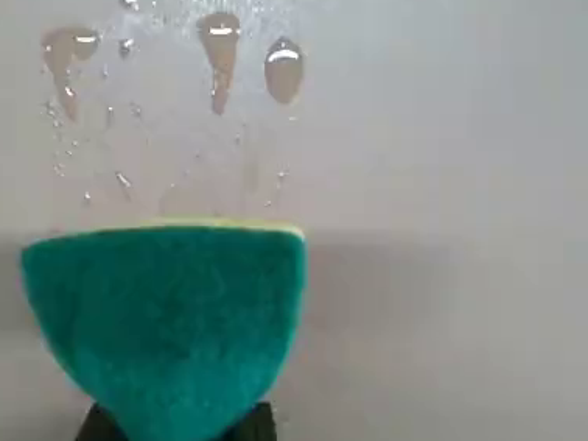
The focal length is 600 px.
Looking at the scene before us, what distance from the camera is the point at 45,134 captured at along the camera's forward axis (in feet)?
0.582

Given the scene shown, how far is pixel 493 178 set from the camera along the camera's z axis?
196 millimetres

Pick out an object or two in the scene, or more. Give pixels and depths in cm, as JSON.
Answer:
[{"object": "sponge", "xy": [165, 332], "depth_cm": 11.8}, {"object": "desk", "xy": [526, 98], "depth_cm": 19.4}]

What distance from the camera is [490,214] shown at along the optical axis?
19.7cm

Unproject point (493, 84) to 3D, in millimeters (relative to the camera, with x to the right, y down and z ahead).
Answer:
(60, -41, 192)

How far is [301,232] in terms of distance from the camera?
19.0cm

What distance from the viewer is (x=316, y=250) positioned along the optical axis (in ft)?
0.630

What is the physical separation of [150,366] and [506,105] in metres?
0.136

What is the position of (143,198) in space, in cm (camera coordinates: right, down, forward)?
(-4.7, -0.7, 18.3)

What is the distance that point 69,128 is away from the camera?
0.584 ft

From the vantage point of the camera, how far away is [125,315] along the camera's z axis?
118mm

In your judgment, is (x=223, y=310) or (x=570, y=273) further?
(x=570, y=273)

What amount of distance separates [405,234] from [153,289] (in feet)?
0.325

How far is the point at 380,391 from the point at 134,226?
96 millimetres

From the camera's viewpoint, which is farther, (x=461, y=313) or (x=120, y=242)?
(x=461, y=313)

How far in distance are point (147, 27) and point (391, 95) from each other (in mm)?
76

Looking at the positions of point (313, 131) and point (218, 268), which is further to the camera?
point (313, 131)

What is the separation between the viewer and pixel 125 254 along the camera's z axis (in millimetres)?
120
